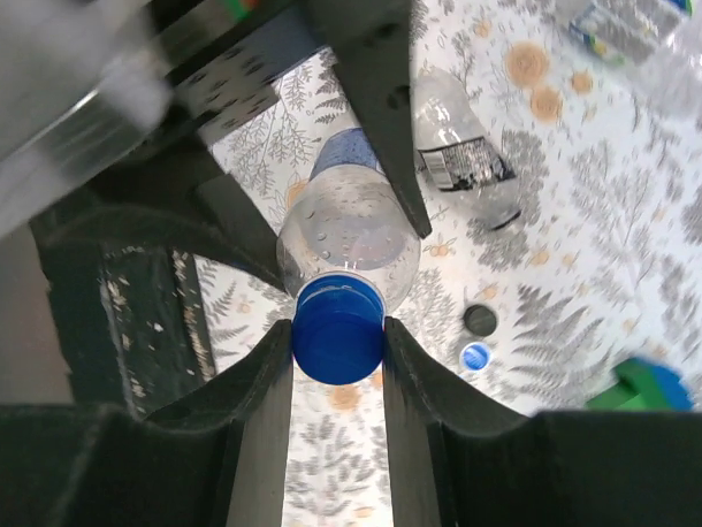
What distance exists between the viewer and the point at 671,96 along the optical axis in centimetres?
42.0

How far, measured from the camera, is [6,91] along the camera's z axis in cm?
4.9

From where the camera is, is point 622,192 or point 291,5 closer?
point 291,5

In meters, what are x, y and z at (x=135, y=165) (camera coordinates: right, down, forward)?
(-0.066, -0.030, 0.137)

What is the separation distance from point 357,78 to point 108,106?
2.98 inches

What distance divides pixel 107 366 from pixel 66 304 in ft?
0.231

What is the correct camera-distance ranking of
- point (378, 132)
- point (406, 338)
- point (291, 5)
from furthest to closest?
point (378, 132), point (406, 338), point (291, 5)

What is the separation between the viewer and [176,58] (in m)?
0.097

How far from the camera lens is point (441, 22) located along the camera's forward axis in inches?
16.37

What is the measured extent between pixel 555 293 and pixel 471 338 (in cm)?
9.1

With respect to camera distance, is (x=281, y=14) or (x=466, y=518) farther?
(x=281, y=14)

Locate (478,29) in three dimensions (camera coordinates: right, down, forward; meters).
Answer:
(0.117, -0.215, 0.417)

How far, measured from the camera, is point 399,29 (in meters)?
0.105

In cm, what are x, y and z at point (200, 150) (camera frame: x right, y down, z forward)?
(-6.1, -4.6, 18.3)

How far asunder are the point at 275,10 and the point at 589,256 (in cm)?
41.8

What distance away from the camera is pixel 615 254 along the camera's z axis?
0.433 meters

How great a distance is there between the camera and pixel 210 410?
0.244 feet

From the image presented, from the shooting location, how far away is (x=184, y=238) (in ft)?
0.497

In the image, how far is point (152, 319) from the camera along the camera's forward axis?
16.84 inches

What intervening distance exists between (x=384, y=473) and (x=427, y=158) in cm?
30.1

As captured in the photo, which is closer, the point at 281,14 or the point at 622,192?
the point at 281,14

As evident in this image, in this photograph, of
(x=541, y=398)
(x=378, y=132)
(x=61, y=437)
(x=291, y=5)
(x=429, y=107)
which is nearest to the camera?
(x=61, y=437)

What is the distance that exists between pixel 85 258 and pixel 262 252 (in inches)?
12.51
